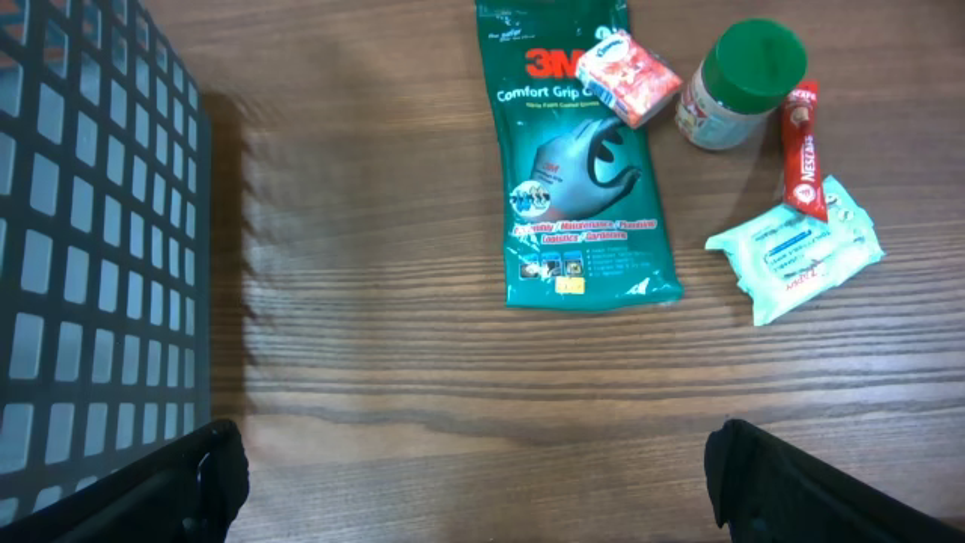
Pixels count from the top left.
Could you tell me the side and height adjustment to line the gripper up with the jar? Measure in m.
0.191 metres right, 0.050 metres up

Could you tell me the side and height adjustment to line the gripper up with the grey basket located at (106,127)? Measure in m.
0.206 metres left, 0.027 metres up

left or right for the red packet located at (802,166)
right

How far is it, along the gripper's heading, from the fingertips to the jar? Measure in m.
0.305 metres

